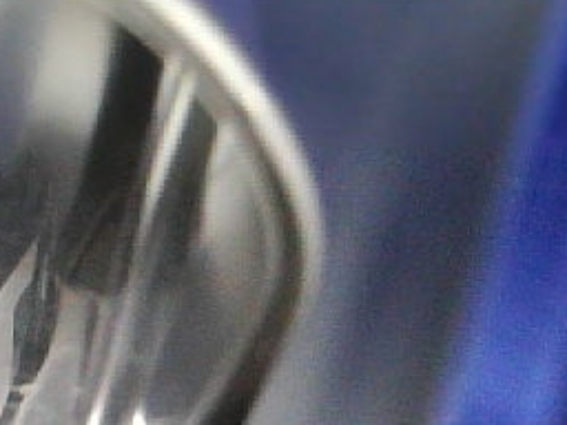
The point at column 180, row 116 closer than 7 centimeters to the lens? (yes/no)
no

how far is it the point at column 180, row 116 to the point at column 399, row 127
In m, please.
Best guess: 0.134 meters.

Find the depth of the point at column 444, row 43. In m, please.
It's 0.274 meters away.

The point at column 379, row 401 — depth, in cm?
Looks like 24.7 centimeters.

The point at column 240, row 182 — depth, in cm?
About 11.3 centimeters.

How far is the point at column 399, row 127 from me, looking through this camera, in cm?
Approximately 26.8 centimeters.

